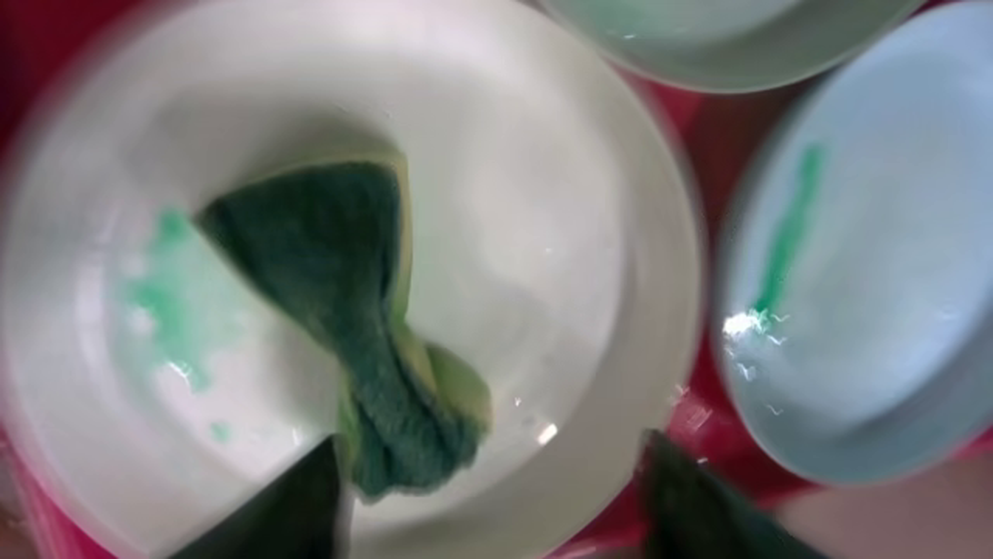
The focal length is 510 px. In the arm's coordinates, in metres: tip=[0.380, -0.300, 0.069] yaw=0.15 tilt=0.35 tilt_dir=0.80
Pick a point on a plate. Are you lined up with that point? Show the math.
Plate: at (253, 86)
Where the gripper would land: (433, 335)
Error right in the image ≈ -0.045 m
Error up in the image ≈ 0.072 m
Image right, in the arm's axes = (cos(yaw), sin(yaw)) = (cos(0.15), sin(0.15)) = (0.989, 0.149)
Image up, in the arm's axes = (-sin(yaw), cos(yaw)) = (-0.149, 0.989)
Move = error right × image right + error up × image up = -0.045 × (0.989, 0.149) + 0.072 × (-0.149, 0.989) = (-0.055, 0.065) m
New position = tip + move = (0.380, -0.300) + (-0.055, 0.065) = (0.325, -0.235) m
Length of the move = √((-0.055)² + 0.065²) = 0.085 m
Lined up (within 0.02 m)? 0.085 ≥ 0.02, so no
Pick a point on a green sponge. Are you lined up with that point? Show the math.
Green sponge: at (307, 230)
Where the gripper would land: (433, 335)
Error right in the image ≈ -0.032 m
Error up in the image ≈ 0.039 m
Image right, in the arm's axes = (cos(yaw), sin(yaw)) = (cos(0.15), sin(0.15)) = (0.989, 0.149)
Image up, in the arm's axes = (-sin(yaw), cos(yaw)) = (-0.149, 0.989)
Move = error right × image right + error up × image up = -0.032 × (0.989, 0.149) + 0.039 × (-0.149, 0.989) = (-0.037, 0.034) m
New position = tip + move = (0.380, -0.300) + (-0.037, 0.034) = (0.343, -0.266) m
Length of the move = √((-0.037)² + 0.034²) = 0.050 m
Lined up (within 0.02 m)? 0.050 ≥ 0.02, so no
